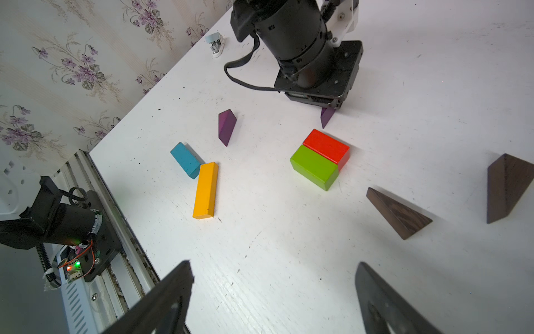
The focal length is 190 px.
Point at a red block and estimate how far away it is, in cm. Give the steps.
Position in the image: (325, 144)
Edge pixels: (309, 134), (344, 158)
Apparent size = √((344 - 309)² + (158 - 134)²) = 42 px
Physical size ≈ 6.0 cm
Distance from the camera = focal length × physical size / apparent size = 190 × 6.0 / 42 = 27.1 cm
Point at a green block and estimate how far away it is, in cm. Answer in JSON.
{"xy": [313, 166], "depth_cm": 25.6}
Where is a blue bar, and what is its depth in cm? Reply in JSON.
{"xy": [185, 159], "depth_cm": 36.5}
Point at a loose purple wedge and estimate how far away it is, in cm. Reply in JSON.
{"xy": [226, 127], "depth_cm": 36.2}
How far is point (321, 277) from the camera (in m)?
0.220
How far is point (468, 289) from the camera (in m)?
0.178
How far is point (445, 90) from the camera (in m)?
0.274
